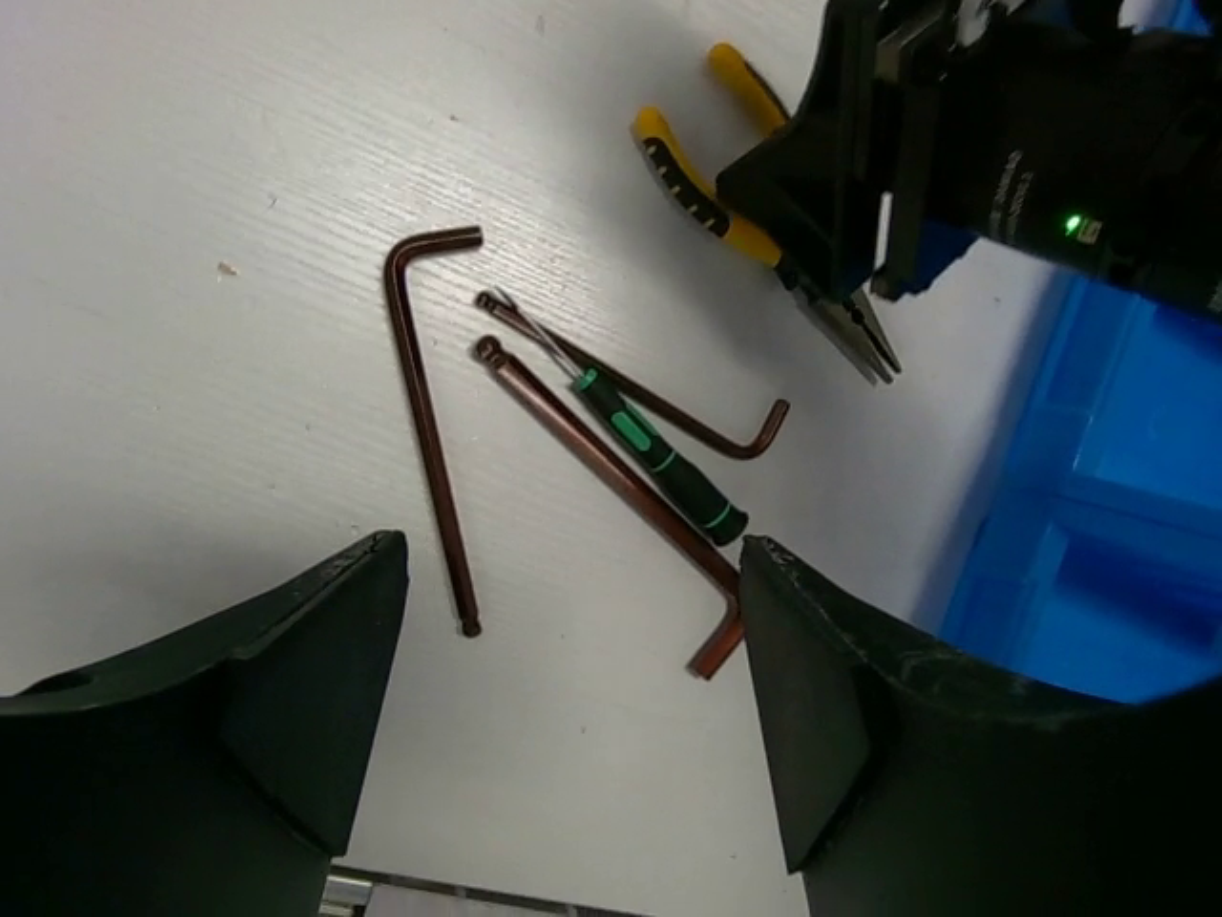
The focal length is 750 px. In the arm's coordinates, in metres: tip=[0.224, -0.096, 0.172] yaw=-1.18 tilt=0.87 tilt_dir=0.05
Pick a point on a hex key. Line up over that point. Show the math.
Hex key: at (451, 239)
Spot straight below the gripper: (440, 478)
Offset right in the image ≈ 0.005 m
Offset up in the image ≈ 0.092 m
Image right, in the arm's axes = (cos(yaw), sin(yaw)) = (cos(-1.18), sin(-1.18)) = (0.381, -0.925)
Image up, in the arm's axes = (-sin(yaw), cos(yaw)) = (0.925, 0.381)
Move = offset right × image right + offset up × image up = 0.005 × (0.381, -0.925) + 0.092 × (0.925, 0.381) = (0.087, 0.030) m
New position = tip + move = (0.224, -0.096) + (0.087, 0.030) = (0.311, -0.066) m
Distance to move = √(0.087² + 0.030²) = 0.092 m
Lined up already (within 0.02 m)? 0.092 ≥ 0.02, so no
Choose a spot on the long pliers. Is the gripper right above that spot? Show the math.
Long pliers: at (850, 323)
Spot straight below the gripper: (440, 478)
Offset right in the image ≈ 0.181 m
Offset up in the image ≈ 0.064 m
Image right, in the arm's axes = (cos(yaw), sin(yaw)) = (cos(-1.18), sin(-1.18)) = (0.381, -0.925)
Image up, in the arm's axes = (-sin(yaw), cos(yaw)) = (0.925, 0.381)
Move = offset right × image right + offset up × image up = 0.181 × (0.381, -0.925) + 0.064 × (0.925, 0.381) = (0.128, -0.143) m
New position = tip + move = (0.224, -0.096) + (0.128, -0.143) = (0.352, -0.239) m
Distance to move = √(0.128² + (-0.143)²) = 0.192 m
Lined up (within 0.02 m)? 0.192 ≥ 0.02, so no
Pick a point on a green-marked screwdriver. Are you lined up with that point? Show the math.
Green-marked screwdriver: at (684, 486)
Spot straight below the gripper: (440, 478)
Offset right in the image ≈ 0.100 m
Offset up in the image ≈ -0.007 m
Image right, in the arm's axes = (cos(yaw), sin(yaw)) = (cos(-1.18), sin(-1.18)) = (0.381, -0.925)
Image up, in the arm's axes = (-sin(yaw), cos(yaw)) = (0.925, 0.381)
Move = offset right × image right + offset up × image up = 0.100 × (0.381, -0.925) + (-0.007) × (0.925, 0.381) = (0.032, -0.095) m
New position = tip + move = (0.224, -0.096) + (0.032, -0.095) = (0.256, -0.191) m
Distance to move = √(0.032² + (-0.095)²) = 0.100 m
Lined up (within 0.02 m)? 0.100 ≥ 0.02, so no
